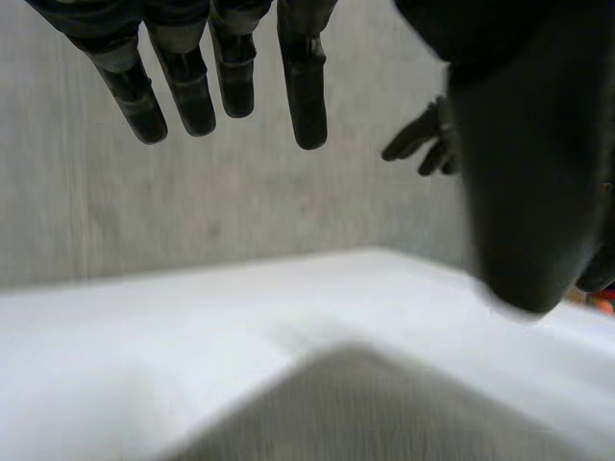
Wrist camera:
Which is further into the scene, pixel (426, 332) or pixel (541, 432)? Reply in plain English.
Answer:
The farther one is pixel (426, 332).
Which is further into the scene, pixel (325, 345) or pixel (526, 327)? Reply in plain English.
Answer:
The farther one is pixel (526, 327).
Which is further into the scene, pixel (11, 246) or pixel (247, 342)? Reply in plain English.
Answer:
The farther one is pixel (11, 246).
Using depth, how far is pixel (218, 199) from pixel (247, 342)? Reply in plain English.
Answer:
33.7 centimeters
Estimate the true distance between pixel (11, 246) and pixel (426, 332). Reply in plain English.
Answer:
About 56.9 centimeters.
